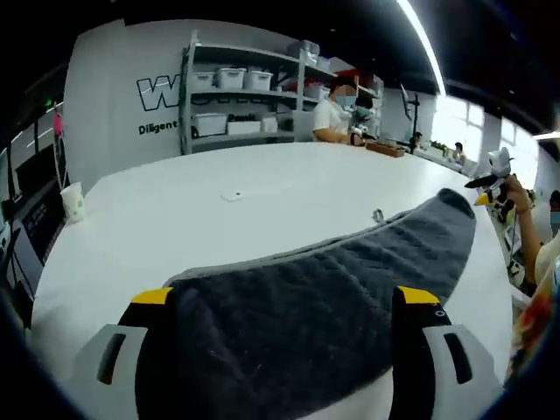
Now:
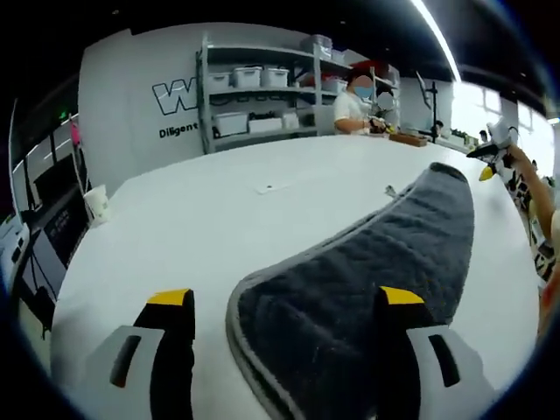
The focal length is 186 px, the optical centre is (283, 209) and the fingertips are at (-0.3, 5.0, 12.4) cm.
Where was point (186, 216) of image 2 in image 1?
[158, 222]
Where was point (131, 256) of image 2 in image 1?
[105, 259]
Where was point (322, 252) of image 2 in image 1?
[300, 258]
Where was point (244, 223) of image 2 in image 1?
[215, 232]
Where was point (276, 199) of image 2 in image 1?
[248, 208]
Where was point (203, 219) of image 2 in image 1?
[174, 226]
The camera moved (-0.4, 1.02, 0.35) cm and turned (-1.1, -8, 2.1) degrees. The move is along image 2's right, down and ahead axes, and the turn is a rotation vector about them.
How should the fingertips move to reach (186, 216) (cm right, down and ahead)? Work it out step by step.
Match in image 1: (158, 222)
Lens distortion: too large to triangulate
Depth by eye ≈ 30.6 cm
Right of the camera ≈ -17.6 cm
Down from the camera ≈ 1.2 cm
Offset = (right, down, depth) − fingertips = (-17.6, 1.2, 30.6) − (-0.3, 5.0, 12.4) = (-17.3, -3.8, 18.2) cm
Is that point where the fingertips would close? no
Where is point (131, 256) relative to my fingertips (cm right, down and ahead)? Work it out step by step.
Match in image 1: (105, 259)
Lens distortion: too large to triangulate
Depth by eye ≈ 20.7 cm
Right of the camera ≈ -23.3 cm
Down from the camera ≈ 7.2 cm
Offset = (right, down, depth) − fingertips = (-23.3, 7.2, 20.7) − (-0.3, 5.0, 12.4) = (-23.0, 2.2, 8.3) cm
Is that point where the fingertips would close? no
